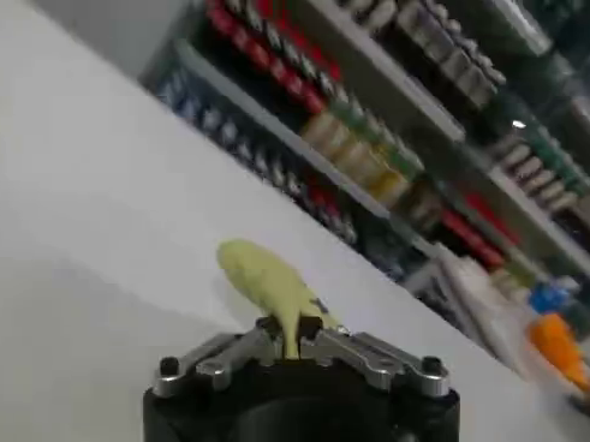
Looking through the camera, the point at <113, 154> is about 37.7 cm away.
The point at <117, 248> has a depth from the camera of 29.2 cm.
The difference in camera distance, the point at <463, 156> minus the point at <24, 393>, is 114.8 cm.
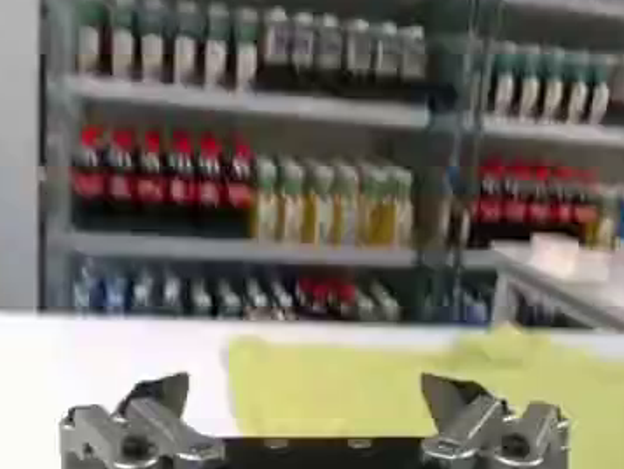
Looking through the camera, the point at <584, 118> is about 163.8 cm away.
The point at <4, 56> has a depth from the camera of 169.5 cm.
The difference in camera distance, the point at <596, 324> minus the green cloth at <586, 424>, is 53.9 cm.
